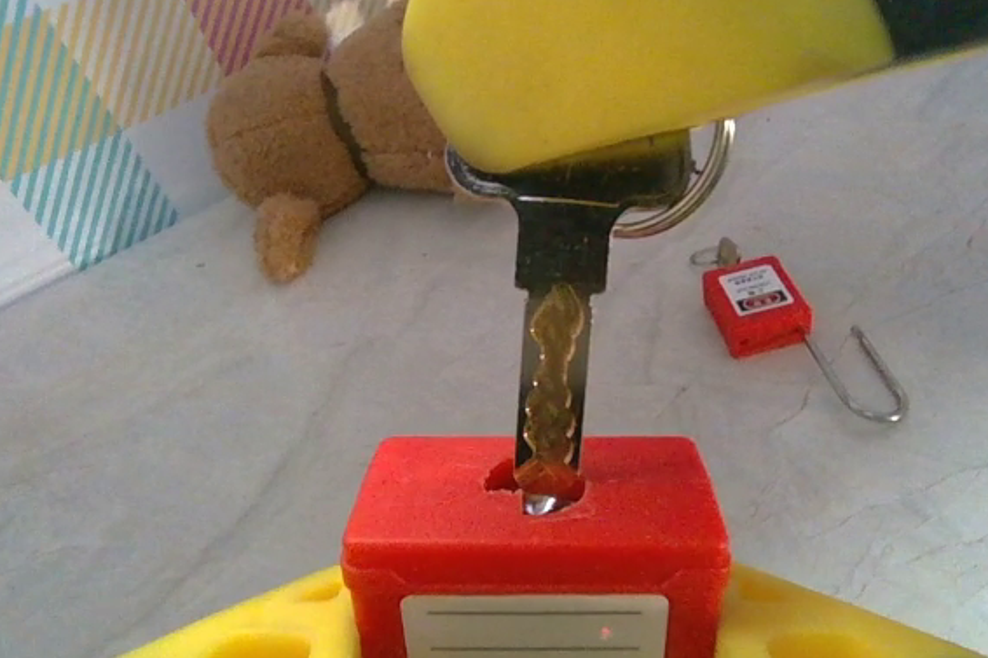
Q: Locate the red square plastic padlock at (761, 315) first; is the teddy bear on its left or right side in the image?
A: Left
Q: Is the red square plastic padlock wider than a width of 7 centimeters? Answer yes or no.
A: No
